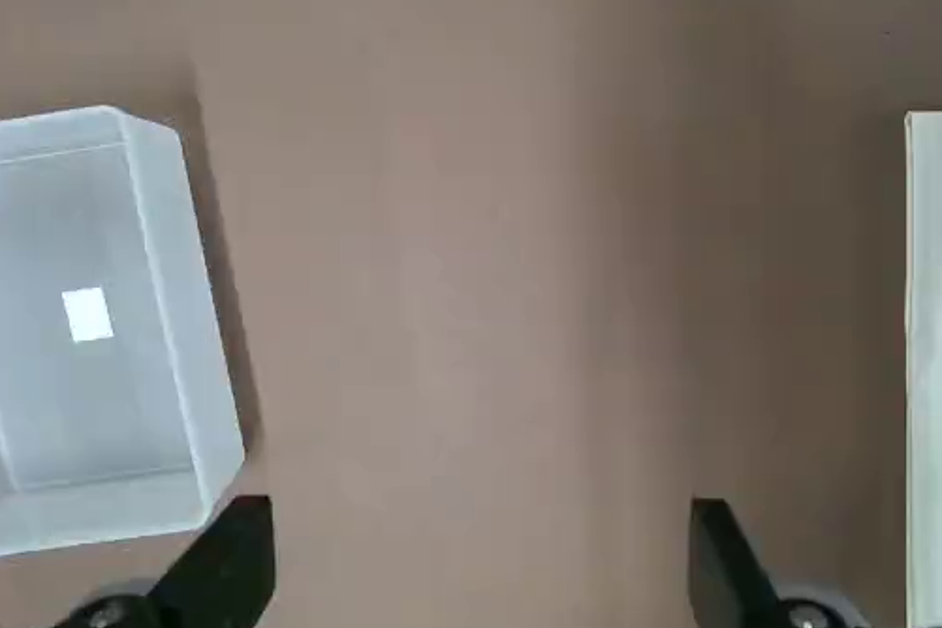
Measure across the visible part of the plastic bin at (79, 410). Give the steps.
Real span ≈ 32.6 cm
Edges: (29, 117), (86, 542)
Span in pixels = √((86 - 29)² + (542 - 117)²) = 429 px
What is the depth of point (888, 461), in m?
0.647
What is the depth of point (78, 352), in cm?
63.9
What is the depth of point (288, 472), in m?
0.654
